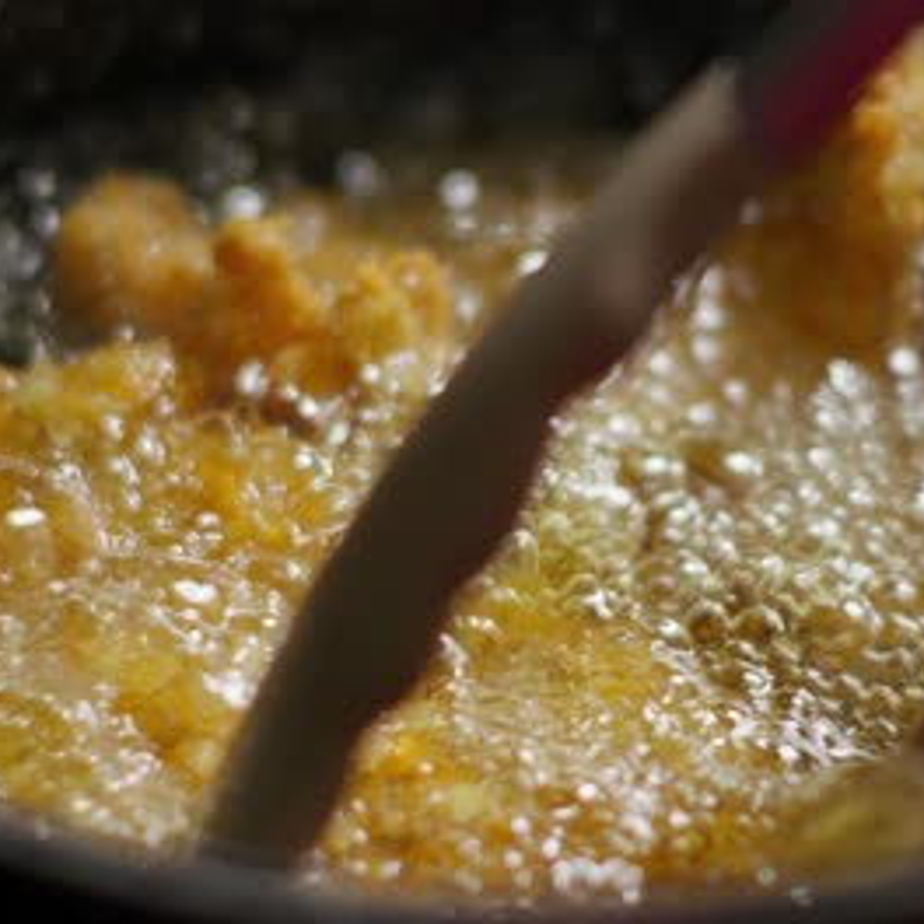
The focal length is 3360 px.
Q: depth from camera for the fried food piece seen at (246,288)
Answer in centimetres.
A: 63.0 centimetres
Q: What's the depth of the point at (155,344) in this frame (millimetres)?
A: 634 millimetres
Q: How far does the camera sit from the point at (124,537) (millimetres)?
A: 599 millimetres
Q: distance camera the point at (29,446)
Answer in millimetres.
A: 612 millimetres
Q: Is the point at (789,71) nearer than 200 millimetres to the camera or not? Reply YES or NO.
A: NO
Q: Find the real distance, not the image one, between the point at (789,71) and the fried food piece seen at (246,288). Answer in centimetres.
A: 17.7 centimetres
